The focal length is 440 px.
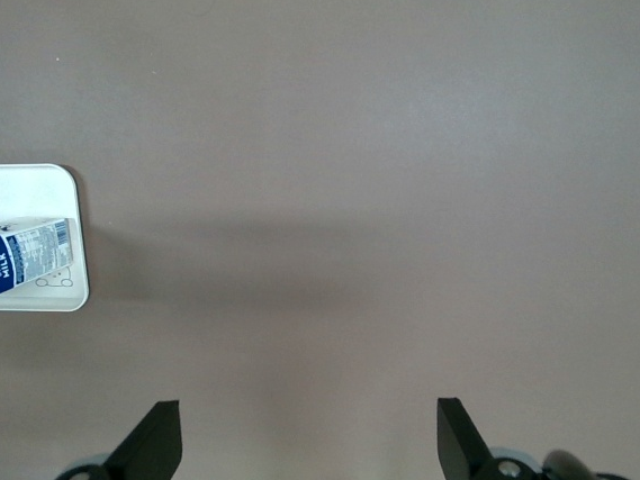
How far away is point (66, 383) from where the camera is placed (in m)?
0.700

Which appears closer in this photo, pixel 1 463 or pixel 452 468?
pixel 452 468

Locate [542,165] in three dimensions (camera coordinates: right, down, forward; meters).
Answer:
(0.289, -0.096, 0.552)

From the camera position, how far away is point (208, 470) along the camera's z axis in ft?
2.284

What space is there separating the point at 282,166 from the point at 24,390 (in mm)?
560

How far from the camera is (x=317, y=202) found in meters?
0.598

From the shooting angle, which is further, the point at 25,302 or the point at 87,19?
the point at 25,302

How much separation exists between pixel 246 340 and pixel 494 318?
14.06 inches

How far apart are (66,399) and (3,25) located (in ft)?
1.826

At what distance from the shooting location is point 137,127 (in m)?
0.612

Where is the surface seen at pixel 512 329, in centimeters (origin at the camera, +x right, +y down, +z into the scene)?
(27.0, 12.6, 59.5)

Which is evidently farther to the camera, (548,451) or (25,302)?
(25,302)

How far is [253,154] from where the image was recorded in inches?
23.54

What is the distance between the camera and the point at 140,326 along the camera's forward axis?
2.183 ft

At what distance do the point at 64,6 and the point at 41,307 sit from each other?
43.0 cm

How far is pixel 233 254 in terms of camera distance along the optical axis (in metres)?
0.627

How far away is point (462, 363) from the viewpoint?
612 mm
